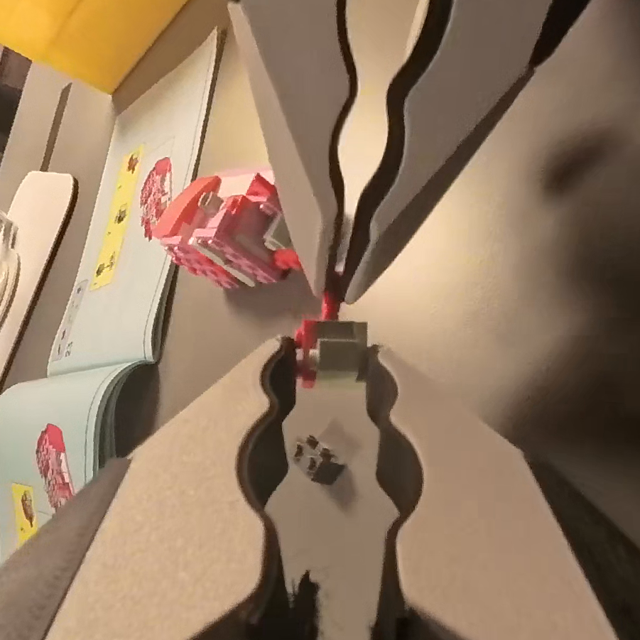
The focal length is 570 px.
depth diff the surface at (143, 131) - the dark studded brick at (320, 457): 22 centimetres
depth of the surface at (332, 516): 17 centimetres
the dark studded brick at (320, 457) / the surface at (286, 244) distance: 9 centimetres
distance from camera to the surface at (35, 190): 52 centimetres
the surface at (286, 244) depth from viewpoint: 22 centimetres
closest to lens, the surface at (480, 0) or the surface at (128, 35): The surface at (480, 0)
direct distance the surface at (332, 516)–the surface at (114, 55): 38 centimetres
